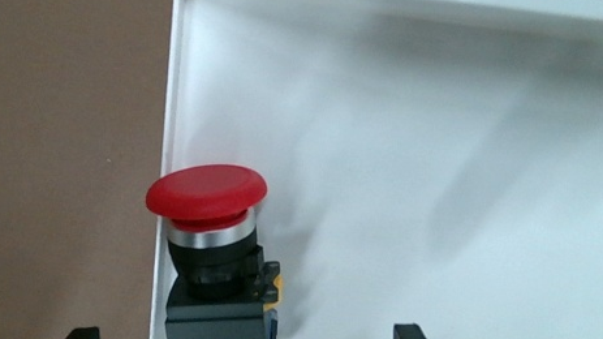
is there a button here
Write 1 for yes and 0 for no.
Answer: 1
